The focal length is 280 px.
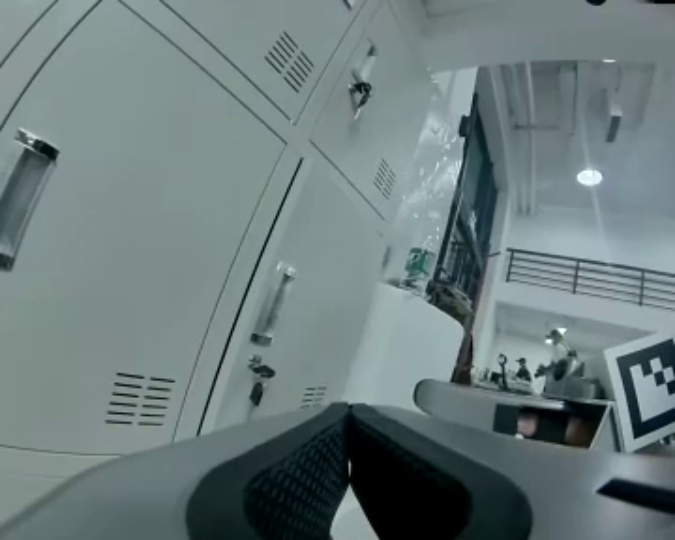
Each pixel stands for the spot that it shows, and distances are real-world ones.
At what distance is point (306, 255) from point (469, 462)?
0.370m

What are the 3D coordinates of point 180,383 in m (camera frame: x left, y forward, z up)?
(0.179, 0.289, -0.130)

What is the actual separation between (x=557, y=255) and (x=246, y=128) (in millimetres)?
6039

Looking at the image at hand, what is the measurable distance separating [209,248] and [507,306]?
5.696 m

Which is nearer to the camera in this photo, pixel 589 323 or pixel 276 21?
pixel 276 21

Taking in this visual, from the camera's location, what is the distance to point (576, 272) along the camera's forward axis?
4.345 meters

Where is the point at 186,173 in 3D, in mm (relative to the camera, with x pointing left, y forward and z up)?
(155, 262, 98)

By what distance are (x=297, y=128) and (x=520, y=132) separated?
5.146m

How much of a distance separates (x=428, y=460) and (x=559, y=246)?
6.202m

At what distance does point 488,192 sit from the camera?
15.083 ft

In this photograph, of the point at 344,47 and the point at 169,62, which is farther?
the point at 344,47

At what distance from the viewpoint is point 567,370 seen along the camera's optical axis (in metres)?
0.177

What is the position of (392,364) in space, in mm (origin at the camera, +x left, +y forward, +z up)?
(-115, 571, -200)

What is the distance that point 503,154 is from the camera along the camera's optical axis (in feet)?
13.701

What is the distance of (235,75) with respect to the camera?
27.6 cm

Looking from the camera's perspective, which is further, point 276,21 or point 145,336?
point 276,21

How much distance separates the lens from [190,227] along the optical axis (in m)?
0.276

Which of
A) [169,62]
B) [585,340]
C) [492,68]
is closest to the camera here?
[169,62]

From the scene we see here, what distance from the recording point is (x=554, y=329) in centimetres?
437.3

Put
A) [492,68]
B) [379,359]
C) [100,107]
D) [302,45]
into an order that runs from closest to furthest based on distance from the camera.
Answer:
[100,107] → [302,45] → [379,359] → [492,68]

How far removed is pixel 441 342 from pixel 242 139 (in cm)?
72.3

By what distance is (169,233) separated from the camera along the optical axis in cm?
26.0

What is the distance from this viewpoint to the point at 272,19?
29.1 centimetres
